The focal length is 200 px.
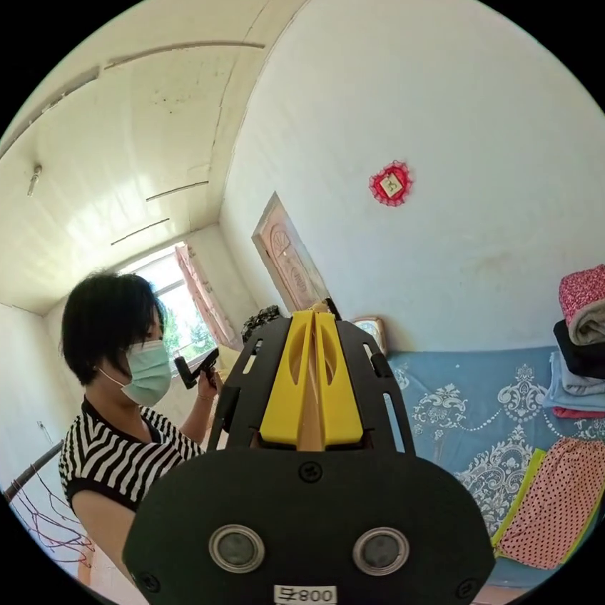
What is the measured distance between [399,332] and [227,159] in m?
3.066

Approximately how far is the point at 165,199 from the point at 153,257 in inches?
52.57

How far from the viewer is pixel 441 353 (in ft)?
3.854

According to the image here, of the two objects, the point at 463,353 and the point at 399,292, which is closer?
the point at 463,353

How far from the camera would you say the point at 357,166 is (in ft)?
3.948

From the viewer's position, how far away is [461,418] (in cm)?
64.4

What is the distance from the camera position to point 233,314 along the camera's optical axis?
359.0cm

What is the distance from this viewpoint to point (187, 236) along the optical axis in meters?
3.423

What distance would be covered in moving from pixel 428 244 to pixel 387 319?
693 mm

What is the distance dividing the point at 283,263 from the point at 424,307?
1.926 meters

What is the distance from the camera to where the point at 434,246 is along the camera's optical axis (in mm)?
1026

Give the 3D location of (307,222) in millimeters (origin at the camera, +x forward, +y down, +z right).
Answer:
(1867, -776, 47)

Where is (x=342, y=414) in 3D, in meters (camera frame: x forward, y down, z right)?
(0.062, 0.039, 0.014)

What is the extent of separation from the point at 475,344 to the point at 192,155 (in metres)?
3.356

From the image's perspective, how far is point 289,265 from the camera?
2602 millimetres

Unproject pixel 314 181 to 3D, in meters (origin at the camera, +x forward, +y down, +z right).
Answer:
(1.578, -1.050, 0.093)

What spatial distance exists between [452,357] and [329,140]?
1.789 meters

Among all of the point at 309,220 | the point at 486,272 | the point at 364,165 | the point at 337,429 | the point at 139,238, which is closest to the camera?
the point at 337,429

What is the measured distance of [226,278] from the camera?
144.39 inches

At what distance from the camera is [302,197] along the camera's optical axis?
1777mm

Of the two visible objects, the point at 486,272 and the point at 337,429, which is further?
the point at 486,272

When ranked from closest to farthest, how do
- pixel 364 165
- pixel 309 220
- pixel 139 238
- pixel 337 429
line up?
pixel 337 429 < pixel 364 165 < pixel 309 220 < pixel 139 238

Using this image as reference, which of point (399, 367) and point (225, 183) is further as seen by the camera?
point (225, 183)
